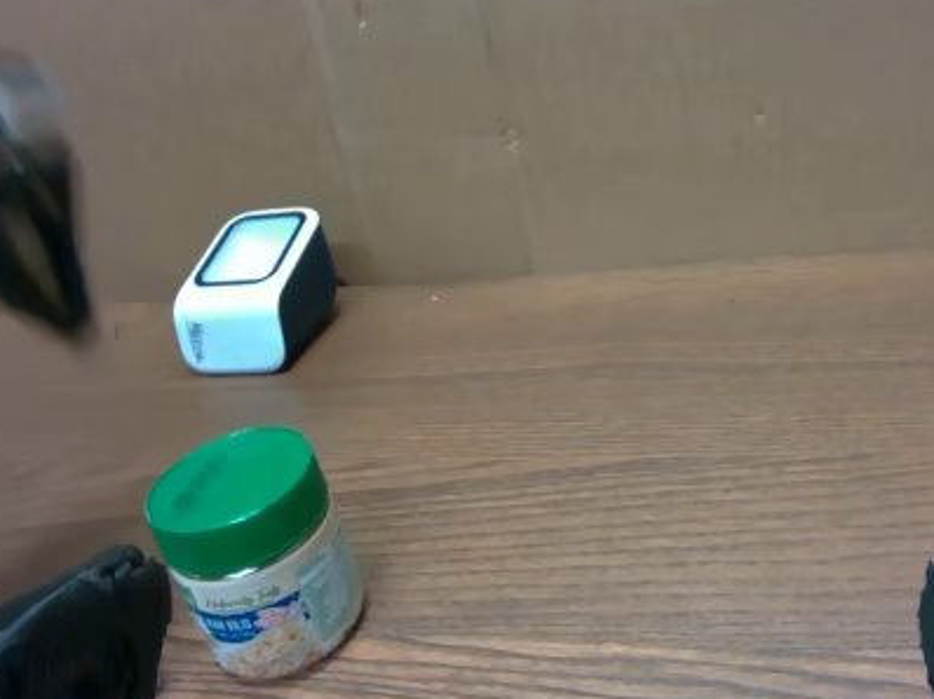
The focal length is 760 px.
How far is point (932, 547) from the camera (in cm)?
32.3
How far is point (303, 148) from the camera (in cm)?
65.1
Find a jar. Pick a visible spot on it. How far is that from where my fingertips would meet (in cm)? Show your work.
Where the fingertips would meet: pixel (557, 588), depth ≈ 9.5 cm
Jar: pixel (240, 510), depth ≈ 28.3 cm
Forward = object depth - fingertip depth = 28.3 - 9.5 = 18.8 cm
Right of the fingertips ≈ -11.9 cm
Down from the fingertips ≈ 4.0 cm
Distance = √(forward² + right² + down²) = √(18.8² + (-11.9)² + 4.0²) = 22.6 cm
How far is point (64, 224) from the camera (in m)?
0.299
